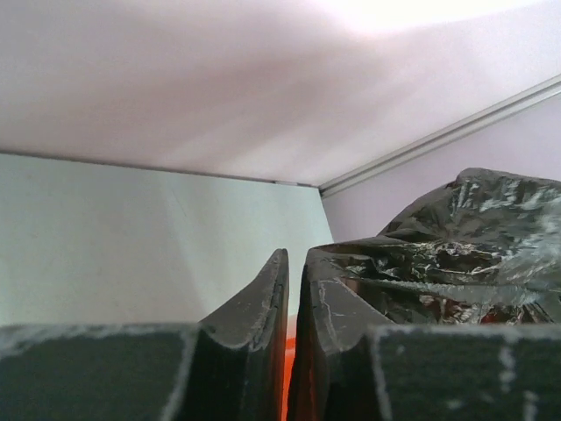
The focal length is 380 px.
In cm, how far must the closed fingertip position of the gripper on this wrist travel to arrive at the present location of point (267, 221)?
58.3

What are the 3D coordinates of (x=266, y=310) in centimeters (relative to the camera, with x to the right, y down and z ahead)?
(-0.3, 2.3, 8.5)

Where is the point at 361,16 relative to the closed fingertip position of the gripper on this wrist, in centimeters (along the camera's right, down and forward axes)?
(7.3, -20.7, 21.2)

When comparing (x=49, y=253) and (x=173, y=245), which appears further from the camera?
(x=173, y=245)

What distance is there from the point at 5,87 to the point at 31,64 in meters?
0.04

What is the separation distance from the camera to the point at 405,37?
41.4 cm

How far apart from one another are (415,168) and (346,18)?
21.75 inches

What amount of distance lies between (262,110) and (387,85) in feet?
0.60

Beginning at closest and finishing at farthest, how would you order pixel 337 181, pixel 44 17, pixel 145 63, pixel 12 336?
1. pixel 12 336
2. pixel 44 17
3. pixel 145 63
4. pixel 337 181

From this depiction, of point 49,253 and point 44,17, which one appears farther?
point 49,253

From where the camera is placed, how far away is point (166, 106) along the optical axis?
1.379ft

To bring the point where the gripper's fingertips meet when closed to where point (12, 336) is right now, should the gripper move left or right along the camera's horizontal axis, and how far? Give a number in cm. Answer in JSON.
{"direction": "left", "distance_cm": 3.0}

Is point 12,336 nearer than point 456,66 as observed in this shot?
Yes

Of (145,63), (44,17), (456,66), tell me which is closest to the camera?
(44,17)

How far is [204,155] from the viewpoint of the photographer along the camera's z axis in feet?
1.89

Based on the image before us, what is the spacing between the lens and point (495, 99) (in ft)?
2.29

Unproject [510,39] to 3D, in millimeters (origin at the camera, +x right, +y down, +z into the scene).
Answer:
(309, -230, 485)

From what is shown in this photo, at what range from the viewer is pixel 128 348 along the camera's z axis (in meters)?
0.03

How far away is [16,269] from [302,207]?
1.837 ft

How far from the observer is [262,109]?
0.48 m

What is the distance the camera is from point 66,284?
0.42 meters

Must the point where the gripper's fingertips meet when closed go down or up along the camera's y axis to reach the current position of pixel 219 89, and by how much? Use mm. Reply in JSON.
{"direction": "up", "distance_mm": 151}

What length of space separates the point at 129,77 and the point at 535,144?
0.72 m

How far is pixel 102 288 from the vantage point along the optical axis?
17.73 inches

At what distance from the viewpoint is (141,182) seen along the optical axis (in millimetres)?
541

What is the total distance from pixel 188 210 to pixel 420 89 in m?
0.40

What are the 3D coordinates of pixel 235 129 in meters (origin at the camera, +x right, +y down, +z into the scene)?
(-0.061, -0.111, 0.518)
